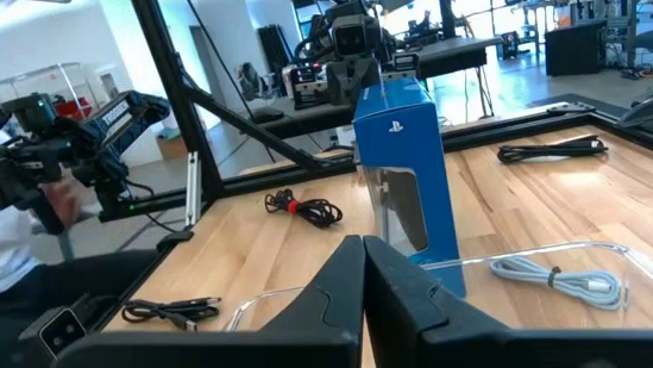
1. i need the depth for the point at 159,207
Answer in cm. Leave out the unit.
83.0
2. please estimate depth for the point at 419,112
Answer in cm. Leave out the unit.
29.5
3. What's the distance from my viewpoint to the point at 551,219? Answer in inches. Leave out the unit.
17.2
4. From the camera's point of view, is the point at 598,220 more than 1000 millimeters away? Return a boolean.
false
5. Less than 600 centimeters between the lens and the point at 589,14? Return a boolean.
true
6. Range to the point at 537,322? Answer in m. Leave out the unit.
0.307
